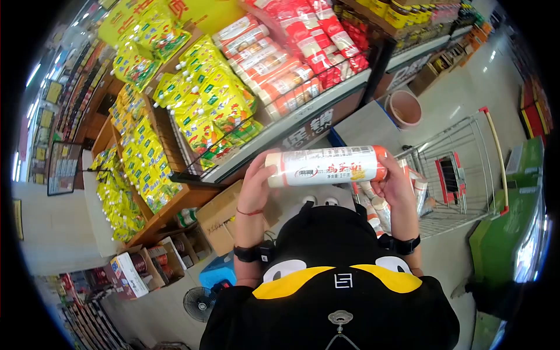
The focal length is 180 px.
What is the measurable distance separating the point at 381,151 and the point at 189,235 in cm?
171.2

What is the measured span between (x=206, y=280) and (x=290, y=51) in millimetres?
1362

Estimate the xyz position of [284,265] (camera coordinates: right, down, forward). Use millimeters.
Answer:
(-2, 130, 236)

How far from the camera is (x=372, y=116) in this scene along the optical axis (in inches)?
42.59

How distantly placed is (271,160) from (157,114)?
2.637 ft

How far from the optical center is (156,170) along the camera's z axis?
29.89 inches

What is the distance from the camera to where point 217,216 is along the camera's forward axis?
979mm

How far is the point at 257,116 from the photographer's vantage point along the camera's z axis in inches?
29.52

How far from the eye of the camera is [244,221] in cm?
35.6

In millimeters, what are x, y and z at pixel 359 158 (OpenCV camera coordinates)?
(137, -31, 311)

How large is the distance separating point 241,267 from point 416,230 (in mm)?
398

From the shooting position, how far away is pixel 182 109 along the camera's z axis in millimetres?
670

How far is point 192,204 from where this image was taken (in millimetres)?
922

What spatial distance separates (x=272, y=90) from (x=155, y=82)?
0.552m

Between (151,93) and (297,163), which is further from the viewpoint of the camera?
(151,93)

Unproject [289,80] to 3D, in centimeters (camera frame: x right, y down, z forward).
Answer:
(1.9, -38.1, 65.4)

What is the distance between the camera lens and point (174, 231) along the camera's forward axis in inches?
47.74

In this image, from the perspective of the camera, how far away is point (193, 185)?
2.371 feet

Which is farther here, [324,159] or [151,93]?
[151,93]

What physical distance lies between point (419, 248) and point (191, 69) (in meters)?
0.999
